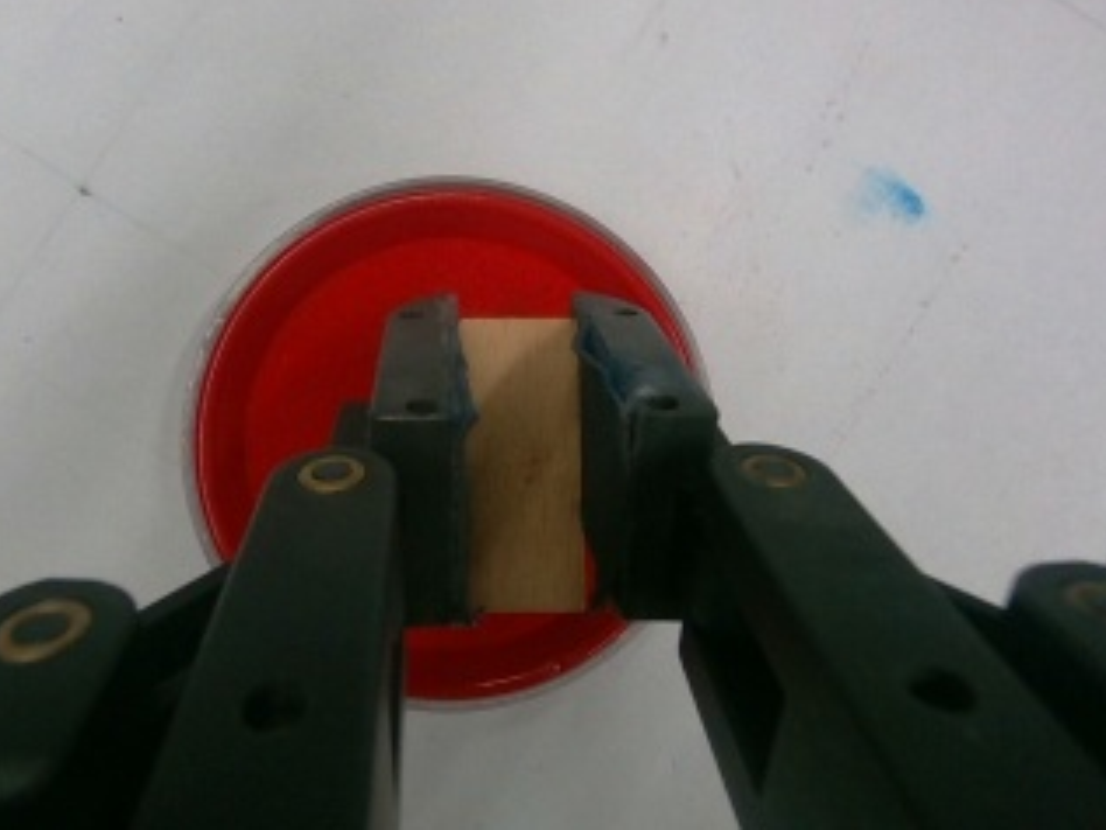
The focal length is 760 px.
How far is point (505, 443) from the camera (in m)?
0.093
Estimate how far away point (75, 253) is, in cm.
12.6
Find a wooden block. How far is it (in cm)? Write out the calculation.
Position in the image: (516, 348)
Opposite edges: (517, 321), (530, 612)
Apparent size = sqrt((530 - 517)**2 + (612 - 321)**2) = 291 px
Actual size ~ 3.6 cm
Depth = focal length * actual size / apparent size = 760 * 3.6 / 291 = 9.4 cm
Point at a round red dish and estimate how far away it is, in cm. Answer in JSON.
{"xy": [481, 243], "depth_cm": 11.5}
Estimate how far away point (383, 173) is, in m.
0.128
